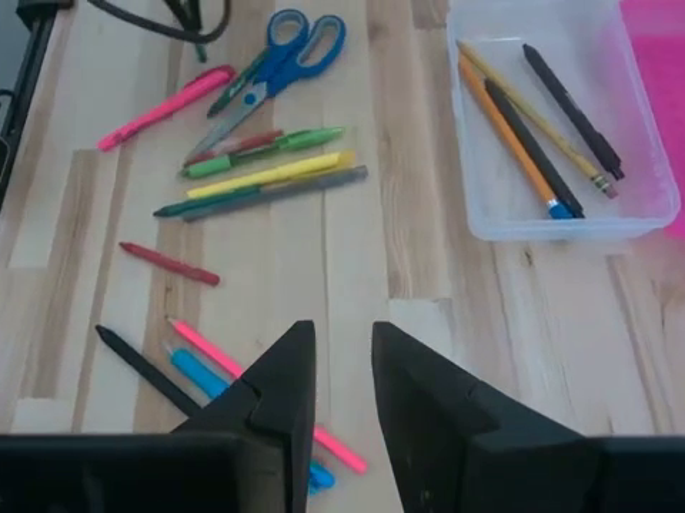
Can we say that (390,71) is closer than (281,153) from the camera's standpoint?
No

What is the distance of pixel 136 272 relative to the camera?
342 millimetres

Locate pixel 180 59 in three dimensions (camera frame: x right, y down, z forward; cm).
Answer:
(-15.4, -18.8, 42.8)

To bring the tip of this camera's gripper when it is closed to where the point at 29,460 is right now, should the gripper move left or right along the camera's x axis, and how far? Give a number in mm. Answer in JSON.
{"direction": "left", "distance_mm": 24}

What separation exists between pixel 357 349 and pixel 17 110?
38.2 cm

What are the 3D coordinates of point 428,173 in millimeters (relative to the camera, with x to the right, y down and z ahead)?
(67, -66, 375)

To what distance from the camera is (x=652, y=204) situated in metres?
0.34

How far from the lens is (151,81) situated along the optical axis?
417 mm

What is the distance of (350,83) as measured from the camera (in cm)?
41.3

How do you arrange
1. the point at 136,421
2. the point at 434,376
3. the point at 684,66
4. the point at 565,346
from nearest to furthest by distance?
1. the point at 434,376
2. the point at 136,421
3. the point at 565,346
4. the point at 684,66

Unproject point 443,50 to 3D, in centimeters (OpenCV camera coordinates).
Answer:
(8.9, -18.5, 42.7)

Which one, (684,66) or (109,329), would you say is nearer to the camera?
(109,329)

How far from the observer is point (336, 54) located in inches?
16.56

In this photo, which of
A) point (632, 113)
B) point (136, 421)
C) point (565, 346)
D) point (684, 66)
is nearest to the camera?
point (136, 421)

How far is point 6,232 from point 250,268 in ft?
0.69

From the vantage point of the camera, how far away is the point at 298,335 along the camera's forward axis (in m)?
0.10

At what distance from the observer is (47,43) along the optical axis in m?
0.44

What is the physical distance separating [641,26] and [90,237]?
1.626 ft

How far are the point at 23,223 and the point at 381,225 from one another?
294 mm

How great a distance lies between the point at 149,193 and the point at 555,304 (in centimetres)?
32.0

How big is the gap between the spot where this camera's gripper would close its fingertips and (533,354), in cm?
24.9

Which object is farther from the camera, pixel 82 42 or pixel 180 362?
pixel 82 42

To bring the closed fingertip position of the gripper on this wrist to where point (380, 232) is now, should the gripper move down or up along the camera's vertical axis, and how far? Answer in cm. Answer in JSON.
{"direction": "up", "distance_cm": 3.7}

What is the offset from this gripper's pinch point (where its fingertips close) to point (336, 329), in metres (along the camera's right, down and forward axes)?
(-0.005, 0.032, 0.216)

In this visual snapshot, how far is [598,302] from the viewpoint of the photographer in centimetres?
33.4

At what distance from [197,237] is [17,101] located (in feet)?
0.79

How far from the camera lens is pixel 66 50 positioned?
43.6 cm
